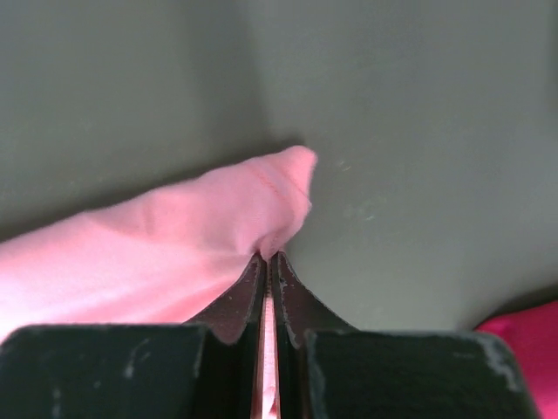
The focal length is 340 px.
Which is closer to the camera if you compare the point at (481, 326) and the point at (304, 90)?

the point at (304, 90)

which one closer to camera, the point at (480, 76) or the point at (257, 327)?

the point at (257, 327)

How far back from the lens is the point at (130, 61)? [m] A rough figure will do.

~0.12 metres

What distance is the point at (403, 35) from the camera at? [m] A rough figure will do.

~0.12 metres

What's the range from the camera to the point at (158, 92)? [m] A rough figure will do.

~0.12 metres

